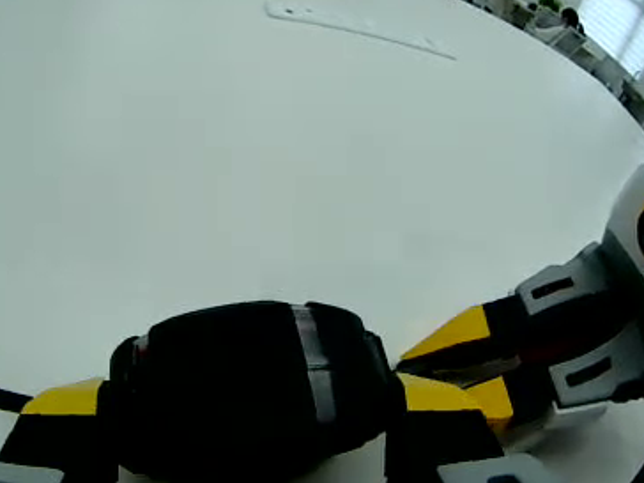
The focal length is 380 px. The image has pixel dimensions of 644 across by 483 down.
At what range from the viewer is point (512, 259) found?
0.831ft

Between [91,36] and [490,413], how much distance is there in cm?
40.7

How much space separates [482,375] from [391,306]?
6.7 centimetres

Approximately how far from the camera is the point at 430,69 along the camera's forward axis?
407 mm

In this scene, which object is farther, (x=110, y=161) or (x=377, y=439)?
(x=110, y=161)

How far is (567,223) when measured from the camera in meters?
0.312

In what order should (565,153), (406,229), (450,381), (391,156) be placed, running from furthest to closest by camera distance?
1. (565,153)
2. (391,156)
3. (406,229)
4. (450,381)

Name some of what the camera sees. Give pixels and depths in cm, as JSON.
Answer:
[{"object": "white power strip", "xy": [356, 27], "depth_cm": 41.4}, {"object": "black tape measure case", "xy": [245, 397], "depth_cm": 8.2}]

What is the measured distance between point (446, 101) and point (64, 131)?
356mm

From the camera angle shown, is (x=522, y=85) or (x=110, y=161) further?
(x=522, y=85)

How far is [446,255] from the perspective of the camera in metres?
0.234

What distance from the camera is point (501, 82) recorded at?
478mm

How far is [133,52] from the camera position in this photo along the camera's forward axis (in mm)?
260

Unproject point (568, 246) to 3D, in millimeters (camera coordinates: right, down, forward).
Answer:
(228, 12, 290)

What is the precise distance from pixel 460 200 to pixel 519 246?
0.061 m

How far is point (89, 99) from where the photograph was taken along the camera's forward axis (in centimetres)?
21.5

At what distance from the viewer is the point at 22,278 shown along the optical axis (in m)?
0.138

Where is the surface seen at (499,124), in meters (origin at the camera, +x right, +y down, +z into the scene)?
(0.208, -0.126, 0.381)
